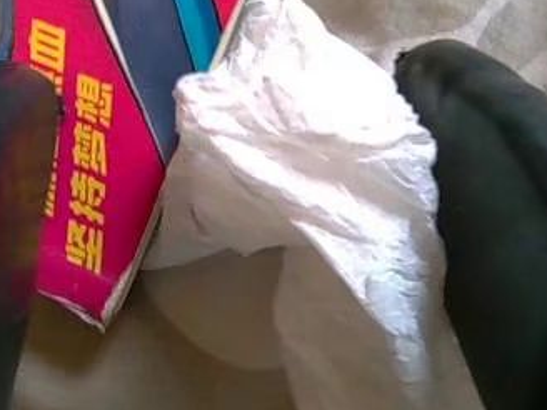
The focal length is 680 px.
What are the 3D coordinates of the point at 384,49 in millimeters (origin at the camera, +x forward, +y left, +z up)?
(113, -19, 27)

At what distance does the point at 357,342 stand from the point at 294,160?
0.91 inches

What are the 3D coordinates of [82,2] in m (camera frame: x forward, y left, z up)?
(0.106, 0.032, 0.033)

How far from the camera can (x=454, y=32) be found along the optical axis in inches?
4.46

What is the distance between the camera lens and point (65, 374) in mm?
106

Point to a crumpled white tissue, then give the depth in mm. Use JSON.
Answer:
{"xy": [317, 194], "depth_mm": 81}

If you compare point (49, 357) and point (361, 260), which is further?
point (49, 357)

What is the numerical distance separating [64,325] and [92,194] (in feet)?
0.072

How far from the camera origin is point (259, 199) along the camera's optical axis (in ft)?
0.274

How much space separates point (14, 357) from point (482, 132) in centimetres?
5.8

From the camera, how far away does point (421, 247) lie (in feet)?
0.264

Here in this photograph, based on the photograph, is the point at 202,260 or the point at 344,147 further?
the point at 202,260

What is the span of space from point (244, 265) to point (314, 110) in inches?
1.29

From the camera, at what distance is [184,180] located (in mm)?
95

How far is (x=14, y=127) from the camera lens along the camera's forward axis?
0.073 meters

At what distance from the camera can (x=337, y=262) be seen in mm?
77

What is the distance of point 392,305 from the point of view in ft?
0.253
